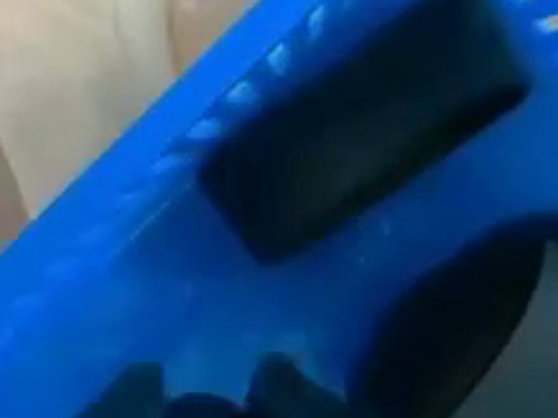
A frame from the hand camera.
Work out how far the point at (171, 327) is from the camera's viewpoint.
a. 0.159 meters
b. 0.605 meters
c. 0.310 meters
a.
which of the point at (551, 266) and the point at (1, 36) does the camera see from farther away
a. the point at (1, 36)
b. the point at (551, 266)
a.
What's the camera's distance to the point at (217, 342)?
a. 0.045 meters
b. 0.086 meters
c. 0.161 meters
c.
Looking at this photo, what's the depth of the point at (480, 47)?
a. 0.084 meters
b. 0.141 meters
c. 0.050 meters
b.
